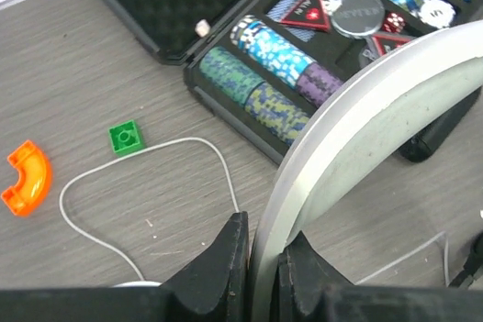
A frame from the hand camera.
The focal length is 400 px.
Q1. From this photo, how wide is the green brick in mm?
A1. 38

